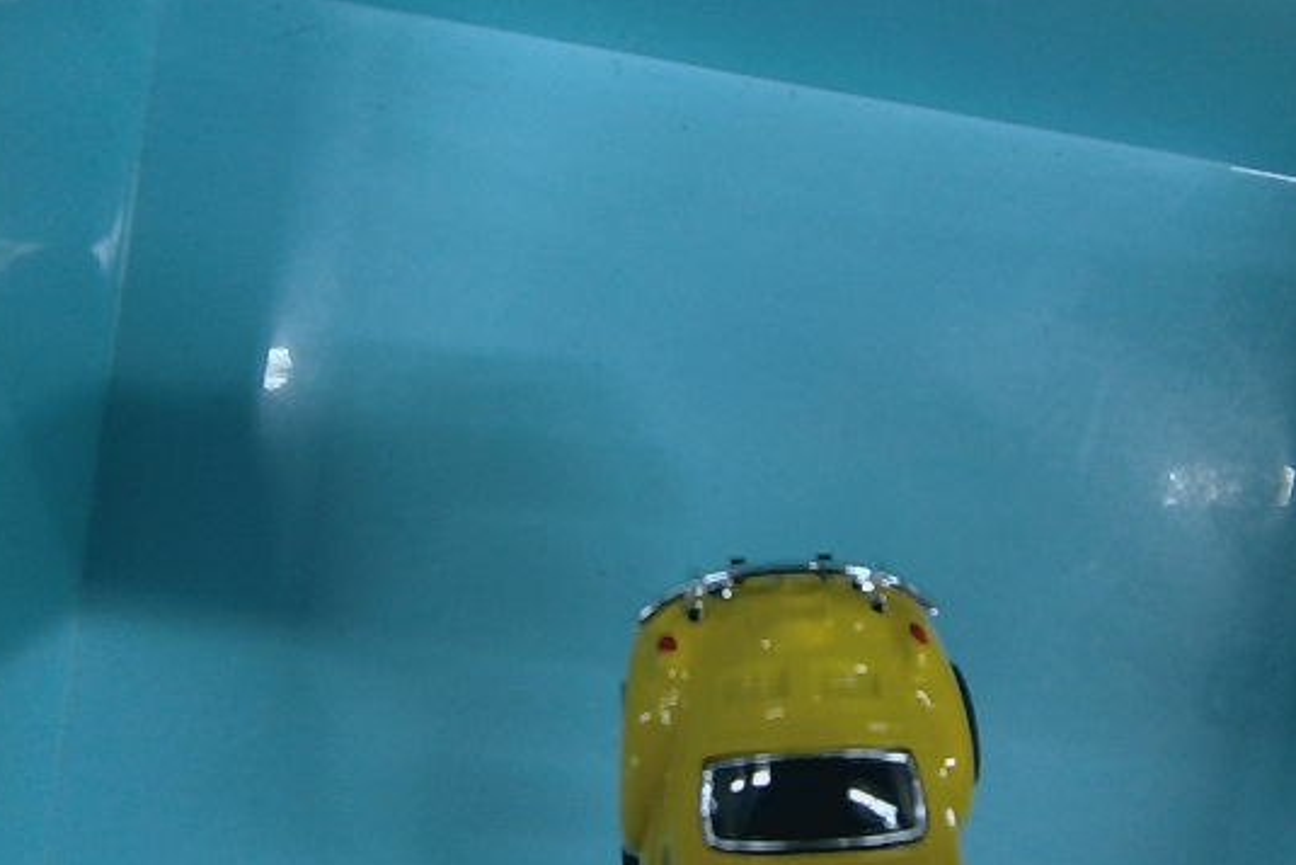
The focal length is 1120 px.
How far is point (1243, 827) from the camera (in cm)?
24.4
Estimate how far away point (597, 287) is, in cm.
23.3
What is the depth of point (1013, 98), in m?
0.211
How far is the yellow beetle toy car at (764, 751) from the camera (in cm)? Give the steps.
True size ≈ 4.1 cm
Edges: (623, 751), (977, 751)
Size in pixels = 977 - 623 = 354 px
Distance = focal length · true size / size in pixels = 1120 · 4.1 / 354 = 13.0 cm
